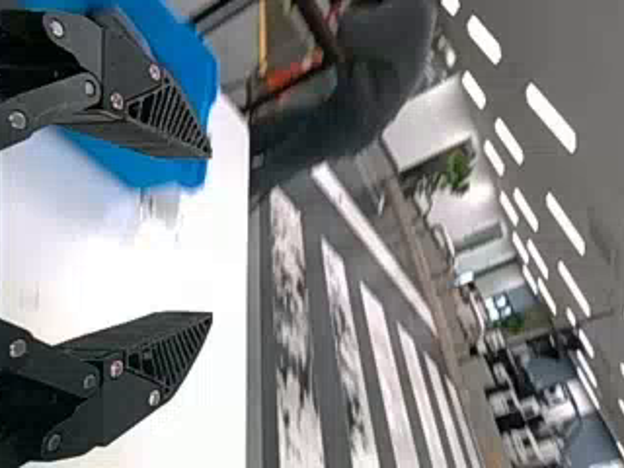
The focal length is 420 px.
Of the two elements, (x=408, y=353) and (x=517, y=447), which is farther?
(x=517, y=447)

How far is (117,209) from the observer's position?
1.538 feet

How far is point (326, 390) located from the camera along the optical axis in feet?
8.071

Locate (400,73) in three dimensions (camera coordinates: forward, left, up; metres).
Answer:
(1.471, -0.315, 0.570)

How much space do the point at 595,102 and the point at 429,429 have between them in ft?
11.374

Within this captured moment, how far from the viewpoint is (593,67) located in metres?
3.483

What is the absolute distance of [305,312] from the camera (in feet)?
8.752

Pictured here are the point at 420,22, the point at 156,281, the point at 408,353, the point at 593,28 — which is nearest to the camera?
the point at 156,281

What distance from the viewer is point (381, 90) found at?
150.7 centimetres

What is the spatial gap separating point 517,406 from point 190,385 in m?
7.814

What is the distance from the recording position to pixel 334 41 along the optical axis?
1.332 m

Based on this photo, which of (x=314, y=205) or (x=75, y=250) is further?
(x=314, y=205)

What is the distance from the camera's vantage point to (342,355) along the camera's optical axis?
114.21 inches

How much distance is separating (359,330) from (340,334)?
45.0cm

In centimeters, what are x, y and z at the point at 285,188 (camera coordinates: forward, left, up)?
(335.0, 19.8, 35.9)

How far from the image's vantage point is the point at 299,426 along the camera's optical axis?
2049 millimetres

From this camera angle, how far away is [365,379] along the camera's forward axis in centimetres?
307.9

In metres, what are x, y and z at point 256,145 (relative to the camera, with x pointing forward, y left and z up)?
(1.790, 0.227, 0.370)

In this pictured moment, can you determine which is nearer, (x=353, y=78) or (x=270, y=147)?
(x=353, y=78)

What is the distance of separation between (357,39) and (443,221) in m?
6.640

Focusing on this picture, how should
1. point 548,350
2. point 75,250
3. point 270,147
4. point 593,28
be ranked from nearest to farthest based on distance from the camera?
point 75,250, point 270,147, point 593,28, point 548,350

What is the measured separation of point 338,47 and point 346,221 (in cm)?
332.5

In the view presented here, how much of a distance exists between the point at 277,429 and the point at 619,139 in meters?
3.810
